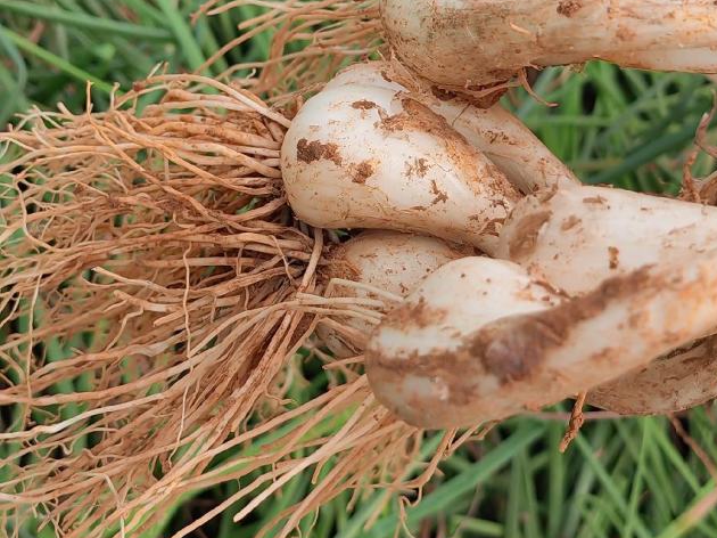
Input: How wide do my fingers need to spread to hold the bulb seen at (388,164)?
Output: 1.9 cm
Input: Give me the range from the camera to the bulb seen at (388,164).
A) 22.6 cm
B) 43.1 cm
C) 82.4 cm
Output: A
